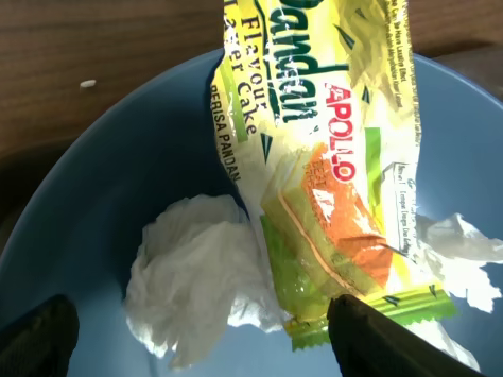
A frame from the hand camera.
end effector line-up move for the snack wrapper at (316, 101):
Right by 3.4 cm and up by 5.2 cm.
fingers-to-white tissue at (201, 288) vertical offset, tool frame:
Up by 0.1 cm.
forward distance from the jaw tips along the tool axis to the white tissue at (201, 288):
0.9 cm.
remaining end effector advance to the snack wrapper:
3.0 cm.
